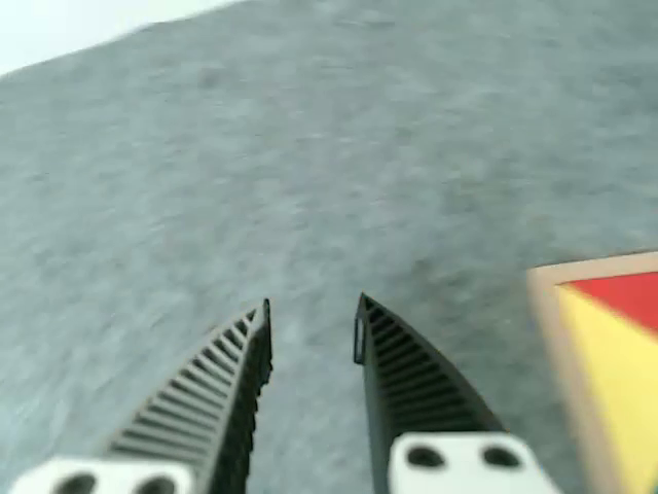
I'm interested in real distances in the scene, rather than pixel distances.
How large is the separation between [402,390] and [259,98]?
27.1 cm

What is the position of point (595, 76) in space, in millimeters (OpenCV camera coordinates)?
(161, -103, 279)

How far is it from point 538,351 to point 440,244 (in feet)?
0.230

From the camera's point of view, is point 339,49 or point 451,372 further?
point 339,49

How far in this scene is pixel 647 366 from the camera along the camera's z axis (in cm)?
19.8

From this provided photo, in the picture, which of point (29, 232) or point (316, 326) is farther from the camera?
point (29, 232)

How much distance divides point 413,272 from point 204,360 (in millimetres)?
161

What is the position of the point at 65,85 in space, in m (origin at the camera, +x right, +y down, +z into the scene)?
(-0.205, -0.128, 0.365)

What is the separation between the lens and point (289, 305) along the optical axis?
247 mm

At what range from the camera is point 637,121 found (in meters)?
0.260

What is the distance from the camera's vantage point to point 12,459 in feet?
0.767

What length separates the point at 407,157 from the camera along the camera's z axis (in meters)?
0.277

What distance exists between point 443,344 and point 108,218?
0.218 meters

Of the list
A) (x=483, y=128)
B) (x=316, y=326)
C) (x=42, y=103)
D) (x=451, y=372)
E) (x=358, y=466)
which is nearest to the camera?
(x=451, y=372)

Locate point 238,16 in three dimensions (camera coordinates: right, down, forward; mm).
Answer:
(-71, -183, 368)

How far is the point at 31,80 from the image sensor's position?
14.84 inches

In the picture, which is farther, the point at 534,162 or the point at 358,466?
the point at 534,162

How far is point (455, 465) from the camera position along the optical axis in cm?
7.2

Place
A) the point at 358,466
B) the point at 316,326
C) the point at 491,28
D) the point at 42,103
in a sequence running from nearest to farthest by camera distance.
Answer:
the point at 358,466, the point at 316,326, the point at 491,28, the point at 42,103

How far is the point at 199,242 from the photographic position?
0.277 meters

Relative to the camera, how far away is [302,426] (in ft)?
0.713

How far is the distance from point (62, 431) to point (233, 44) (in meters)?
0.280

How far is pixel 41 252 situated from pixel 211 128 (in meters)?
0.134
